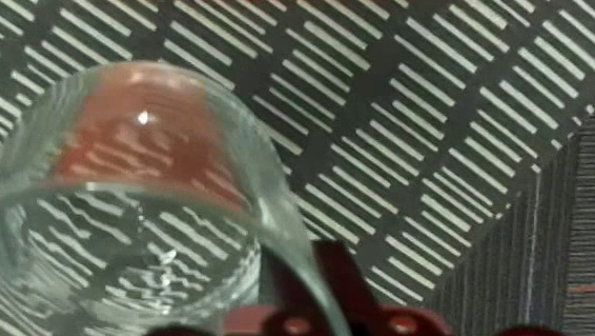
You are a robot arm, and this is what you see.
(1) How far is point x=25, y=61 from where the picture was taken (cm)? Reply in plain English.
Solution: The range from the camera to point x=25, y=61 is 24.8 centimetres.
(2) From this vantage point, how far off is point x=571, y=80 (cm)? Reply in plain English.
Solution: Point x=571, y=80 has a depth from the camera of 27.8 centimetres.
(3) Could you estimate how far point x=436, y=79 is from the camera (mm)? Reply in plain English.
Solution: The estimated depth of point x=436, y=79 from the camera is 269 millimetres.
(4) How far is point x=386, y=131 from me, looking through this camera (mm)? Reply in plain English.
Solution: The camera is separated from point x=386, y=131 by 271 millimetres.
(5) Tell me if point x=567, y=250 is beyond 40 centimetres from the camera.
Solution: yep
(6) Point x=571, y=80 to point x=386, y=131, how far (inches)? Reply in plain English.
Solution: Measured point to point, point x=571, y=80 and point x=386, y=131 are 2.5 inches apart.
